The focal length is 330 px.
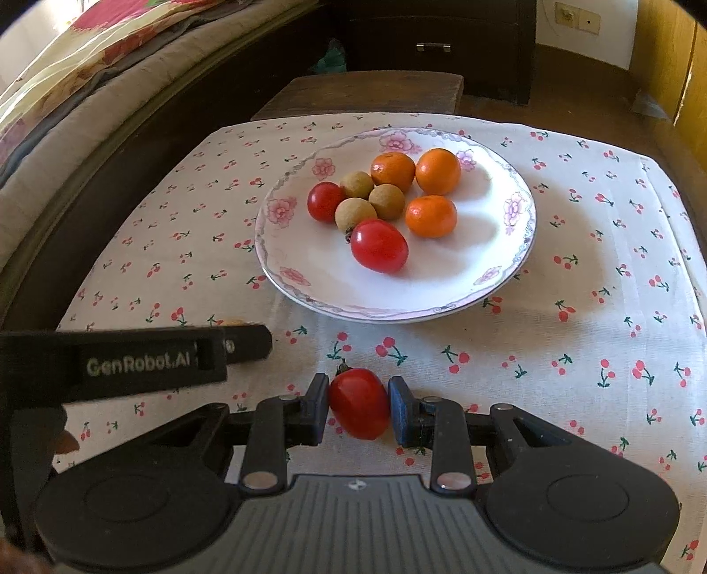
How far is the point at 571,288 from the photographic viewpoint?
0.18 meters

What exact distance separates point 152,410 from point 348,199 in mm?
197

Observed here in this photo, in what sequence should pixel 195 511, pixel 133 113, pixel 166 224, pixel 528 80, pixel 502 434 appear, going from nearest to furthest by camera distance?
pixel 195 511 < pixel 502 434 < pixel 166 224 < pixel 133 113 < pixel 528 80

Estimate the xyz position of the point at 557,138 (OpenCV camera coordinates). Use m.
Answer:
(0.196, -0.165, 0.247)

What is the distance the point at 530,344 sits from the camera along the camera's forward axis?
16.8 centimetres

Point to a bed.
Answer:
(66,88)

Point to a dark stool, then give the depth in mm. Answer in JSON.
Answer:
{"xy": [363, 93], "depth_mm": 366}

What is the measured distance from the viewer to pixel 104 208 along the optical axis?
0.990 feet

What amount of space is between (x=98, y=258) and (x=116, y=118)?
18.4cm

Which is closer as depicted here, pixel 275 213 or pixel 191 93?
pixel 275 213

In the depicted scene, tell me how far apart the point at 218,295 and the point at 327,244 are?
8.7 centimetres

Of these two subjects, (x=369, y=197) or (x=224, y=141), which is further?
(x=224, y=141)

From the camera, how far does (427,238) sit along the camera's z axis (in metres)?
0.21

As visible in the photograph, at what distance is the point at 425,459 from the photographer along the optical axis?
15.1 centimetres

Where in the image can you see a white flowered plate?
[442,300]

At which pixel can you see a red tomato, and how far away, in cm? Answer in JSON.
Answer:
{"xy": [359, 409], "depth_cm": 12.5}

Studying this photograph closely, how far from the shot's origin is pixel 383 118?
30.5cm

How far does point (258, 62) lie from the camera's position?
48.1cm

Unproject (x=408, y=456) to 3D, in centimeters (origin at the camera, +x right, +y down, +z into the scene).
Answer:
(2.6, 7.4, 15.4)

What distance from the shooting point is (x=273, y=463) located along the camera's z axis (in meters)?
0.06

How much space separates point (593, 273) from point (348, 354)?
0.558 feet
